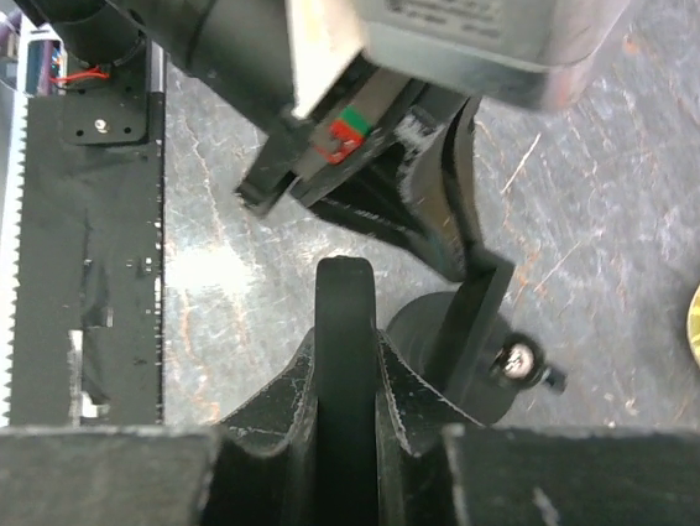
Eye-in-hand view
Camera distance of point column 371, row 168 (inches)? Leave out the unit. 7.0
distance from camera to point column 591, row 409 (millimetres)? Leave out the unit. 377
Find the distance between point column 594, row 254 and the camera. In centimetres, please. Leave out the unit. 40.8
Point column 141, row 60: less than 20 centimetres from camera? No.
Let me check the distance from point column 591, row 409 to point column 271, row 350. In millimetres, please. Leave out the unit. 260
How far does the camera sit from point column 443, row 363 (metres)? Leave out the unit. 0.211
